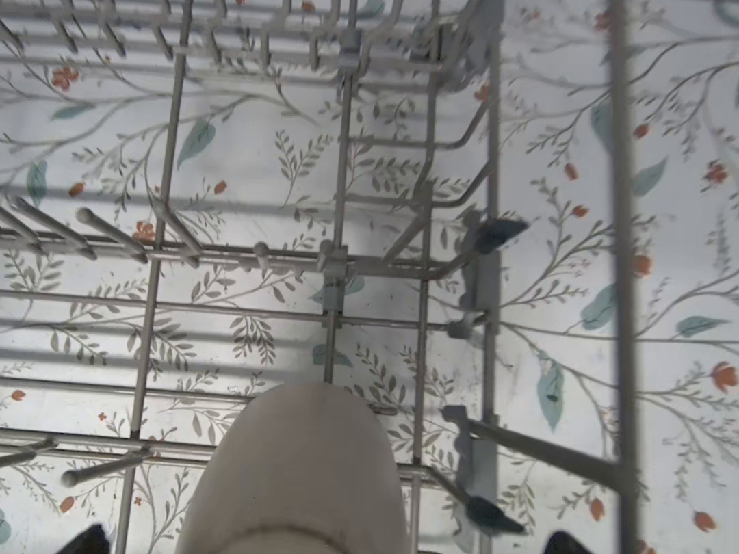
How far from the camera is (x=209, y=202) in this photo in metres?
0.264

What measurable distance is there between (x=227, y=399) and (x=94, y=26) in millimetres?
232

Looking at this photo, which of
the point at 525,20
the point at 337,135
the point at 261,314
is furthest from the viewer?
the point at 525,20

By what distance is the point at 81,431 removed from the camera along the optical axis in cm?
23.2

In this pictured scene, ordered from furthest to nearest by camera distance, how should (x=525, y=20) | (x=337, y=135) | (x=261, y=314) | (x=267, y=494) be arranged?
1. (x=525, y=20)
2. (x=337, y=135)
3. (x=261, y=314)
4. (x=267, y=494)

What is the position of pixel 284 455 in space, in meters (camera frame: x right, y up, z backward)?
(-0.024, -0.046, -0.123)

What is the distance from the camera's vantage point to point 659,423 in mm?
268

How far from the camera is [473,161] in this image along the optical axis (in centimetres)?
28.7

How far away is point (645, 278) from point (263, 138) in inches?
9.33

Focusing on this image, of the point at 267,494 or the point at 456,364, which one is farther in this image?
the point at 456,364

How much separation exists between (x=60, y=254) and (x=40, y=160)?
0.184 ft

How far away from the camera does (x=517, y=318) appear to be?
27.1 cm

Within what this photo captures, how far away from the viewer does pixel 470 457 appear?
0.570 ft

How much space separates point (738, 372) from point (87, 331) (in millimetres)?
366

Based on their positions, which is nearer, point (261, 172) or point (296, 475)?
point (296, 475)

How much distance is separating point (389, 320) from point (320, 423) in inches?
4.81

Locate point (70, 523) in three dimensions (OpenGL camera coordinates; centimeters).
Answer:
(-15.7, -12.1, -22.3)

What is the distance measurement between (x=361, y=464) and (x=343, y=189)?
157 millimetres

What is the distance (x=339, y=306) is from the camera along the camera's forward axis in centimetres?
21.9

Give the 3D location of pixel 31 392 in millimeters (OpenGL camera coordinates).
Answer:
(-185, -59, -233)

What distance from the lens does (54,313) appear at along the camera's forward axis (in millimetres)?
242

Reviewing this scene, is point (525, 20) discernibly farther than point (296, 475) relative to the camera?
Yes

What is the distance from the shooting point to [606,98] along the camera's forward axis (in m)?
0.304
